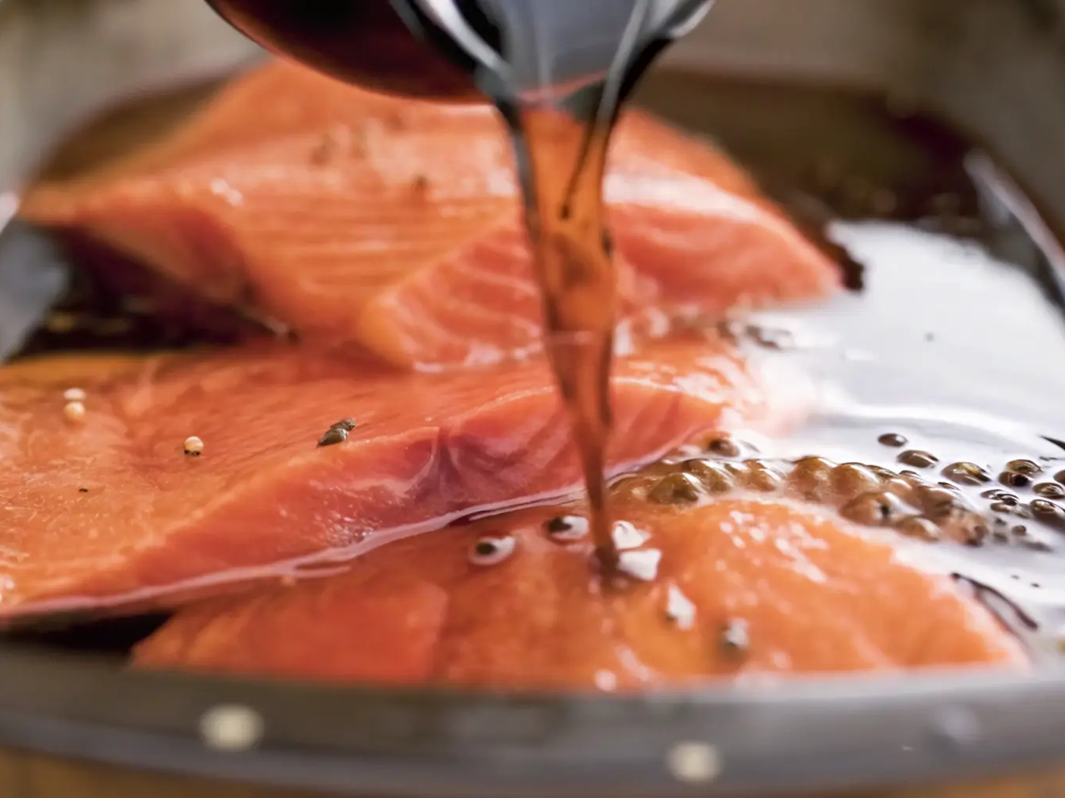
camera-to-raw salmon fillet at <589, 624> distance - 251 mm
